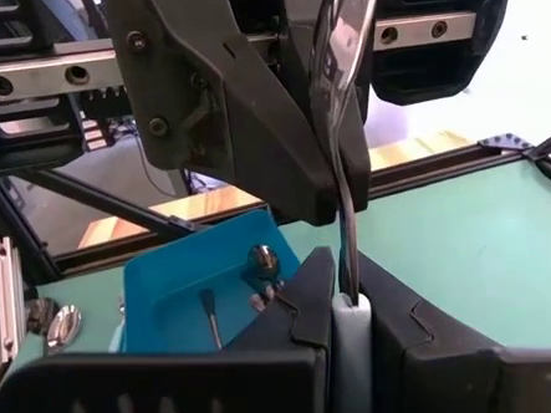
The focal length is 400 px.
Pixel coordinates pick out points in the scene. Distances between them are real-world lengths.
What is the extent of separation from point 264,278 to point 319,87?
0.449 m

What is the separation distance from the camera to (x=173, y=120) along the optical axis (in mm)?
117

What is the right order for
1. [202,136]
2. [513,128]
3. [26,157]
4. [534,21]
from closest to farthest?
[202,136] → [26,157] → [513,128] → [534,21]

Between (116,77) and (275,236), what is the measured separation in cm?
41.5

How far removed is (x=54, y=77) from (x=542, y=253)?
48.4 centimetres

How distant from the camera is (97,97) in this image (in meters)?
0.129

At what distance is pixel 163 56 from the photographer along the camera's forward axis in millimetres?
107

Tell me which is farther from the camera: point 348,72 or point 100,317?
point 100,317

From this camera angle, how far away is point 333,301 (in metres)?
0.076

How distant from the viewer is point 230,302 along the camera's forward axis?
1.616 feet

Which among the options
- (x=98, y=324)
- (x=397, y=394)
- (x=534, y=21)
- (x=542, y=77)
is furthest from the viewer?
(x=534, y=21)

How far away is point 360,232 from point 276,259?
0.119 metres

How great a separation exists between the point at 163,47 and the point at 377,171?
22.78 inches

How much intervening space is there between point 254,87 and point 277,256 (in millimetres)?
449

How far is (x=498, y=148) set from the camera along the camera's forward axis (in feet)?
2.004

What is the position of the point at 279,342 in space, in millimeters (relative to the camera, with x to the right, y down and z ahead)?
(1, 20, 60)

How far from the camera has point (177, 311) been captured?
502 mm

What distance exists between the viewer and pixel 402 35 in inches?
5.49

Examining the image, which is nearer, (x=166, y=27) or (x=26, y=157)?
(x=166, y=27)

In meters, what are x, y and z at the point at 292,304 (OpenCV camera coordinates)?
(0.003, 0.017, 0.073)

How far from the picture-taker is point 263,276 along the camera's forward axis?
0.517 meters

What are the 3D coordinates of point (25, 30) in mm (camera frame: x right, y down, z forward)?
(-72, -51, 121)

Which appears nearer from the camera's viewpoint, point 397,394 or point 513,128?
point 397,394
